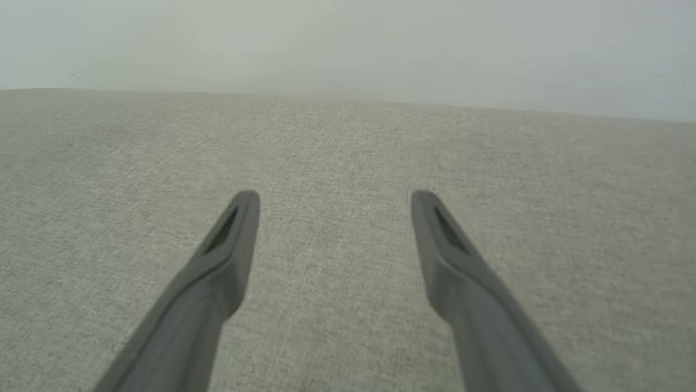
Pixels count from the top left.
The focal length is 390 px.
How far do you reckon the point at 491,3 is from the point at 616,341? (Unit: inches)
approx. 14.9 in
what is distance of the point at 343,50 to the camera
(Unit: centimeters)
approx. 49.2 cm
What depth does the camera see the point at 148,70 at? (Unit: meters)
approx. 0.606 m
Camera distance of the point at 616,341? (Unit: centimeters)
approx. 14.9 cm
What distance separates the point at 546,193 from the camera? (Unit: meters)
approx. 0.216 m
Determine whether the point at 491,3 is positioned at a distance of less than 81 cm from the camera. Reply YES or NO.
YES
